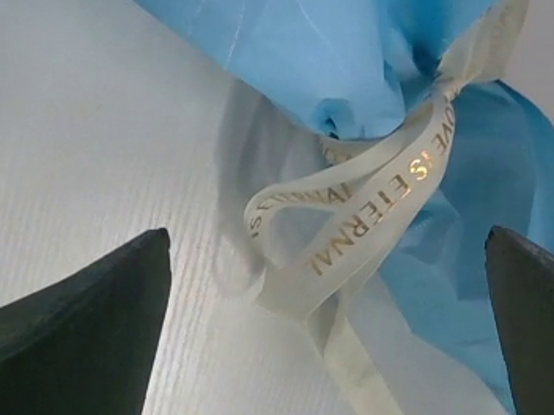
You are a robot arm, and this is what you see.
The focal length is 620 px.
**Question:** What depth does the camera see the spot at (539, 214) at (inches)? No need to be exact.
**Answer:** 14 inches.

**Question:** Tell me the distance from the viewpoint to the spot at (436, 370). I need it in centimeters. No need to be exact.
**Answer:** 38 centimeters.

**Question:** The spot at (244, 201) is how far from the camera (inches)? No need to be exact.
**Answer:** 12 inches.

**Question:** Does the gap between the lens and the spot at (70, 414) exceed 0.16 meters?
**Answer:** No.

